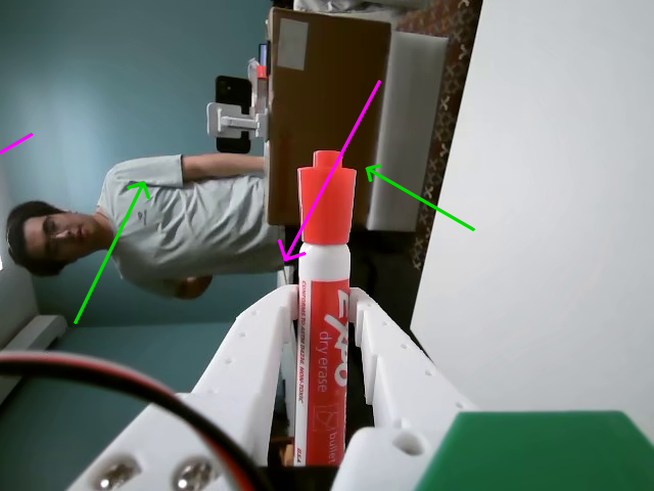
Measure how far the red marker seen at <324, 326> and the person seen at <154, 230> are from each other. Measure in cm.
121.3
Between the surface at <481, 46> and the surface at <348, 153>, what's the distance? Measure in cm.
66.5
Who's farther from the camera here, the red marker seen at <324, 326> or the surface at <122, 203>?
surface at <122, 203>
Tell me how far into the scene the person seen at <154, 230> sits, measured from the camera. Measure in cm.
120.2
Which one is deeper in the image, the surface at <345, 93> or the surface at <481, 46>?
surface at <345, 93>
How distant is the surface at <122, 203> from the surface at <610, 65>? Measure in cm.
127.4
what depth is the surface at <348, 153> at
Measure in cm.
104.0
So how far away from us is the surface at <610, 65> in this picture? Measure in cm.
24.5
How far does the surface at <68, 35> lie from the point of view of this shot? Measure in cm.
244.4
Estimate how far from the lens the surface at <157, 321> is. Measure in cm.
350.6
